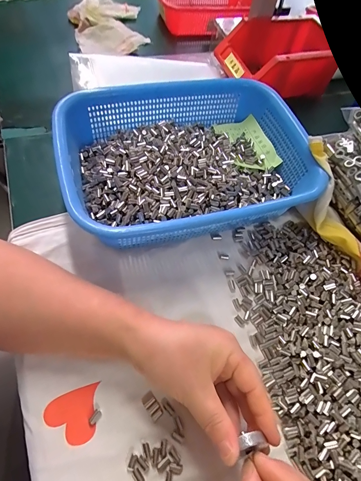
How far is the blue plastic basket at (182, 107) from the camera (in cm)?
34.0
